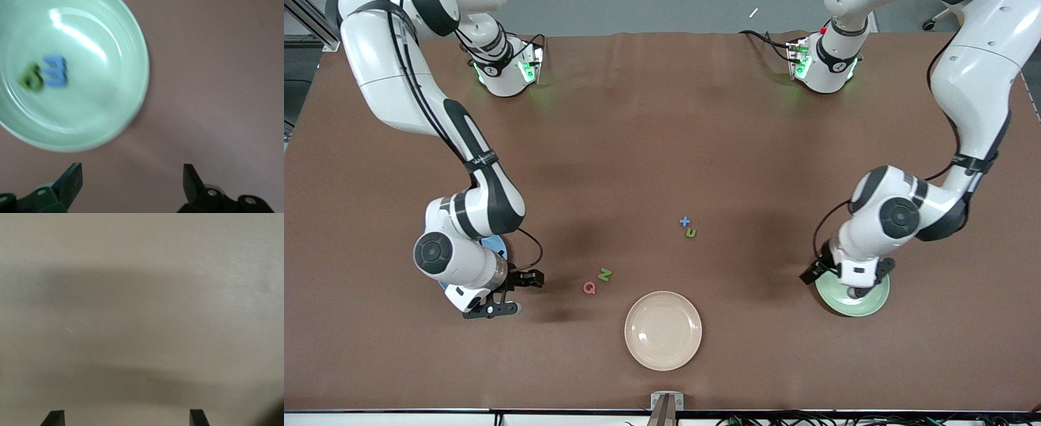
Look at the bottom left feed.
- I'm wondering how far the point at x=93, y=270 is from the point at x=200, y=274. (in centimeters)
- I'd say 8cm.
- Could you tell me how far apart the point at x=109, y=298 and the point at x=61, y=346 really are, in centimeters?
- Estimated: 6cm.
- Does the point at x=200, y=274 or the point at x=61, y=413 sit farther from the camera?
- The point at x=200, y=274 is further.
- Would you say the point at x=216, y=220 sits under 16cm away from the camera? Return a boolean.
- False
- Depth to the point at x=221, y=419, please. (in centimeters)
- The depth is 22cm.
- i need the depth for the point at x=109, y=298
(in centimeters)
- It's roughly 22cm from the lens.
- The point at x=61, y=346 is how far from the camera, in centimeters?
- It's roughly 23cm from the lens.
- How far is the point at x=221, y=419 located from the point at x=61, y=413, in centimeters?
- Around 13cm.
